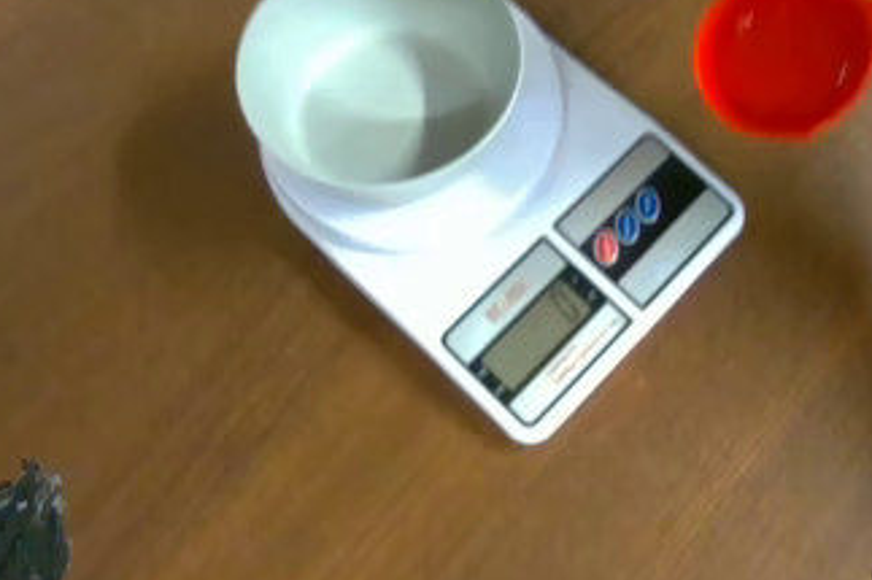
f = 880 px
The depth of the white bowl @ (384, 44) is 16.3 inches.
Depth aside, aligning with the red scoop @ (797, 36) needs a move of 4.2 inches to the right and 0.1 inches up.
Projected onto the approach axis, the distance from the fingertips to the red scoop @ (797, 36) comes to 8.8 inches.
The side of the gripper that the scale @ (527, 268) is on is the right.
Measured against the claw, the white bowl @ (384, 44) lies left.
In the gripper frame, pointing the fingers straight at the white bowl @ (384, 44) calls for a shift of 1.9 inches to the left and 1.2 inches down.
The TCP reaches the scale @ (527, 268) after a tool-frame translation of 0.8 inches to the right, 4.6 inches down and 10.8 inches forward.
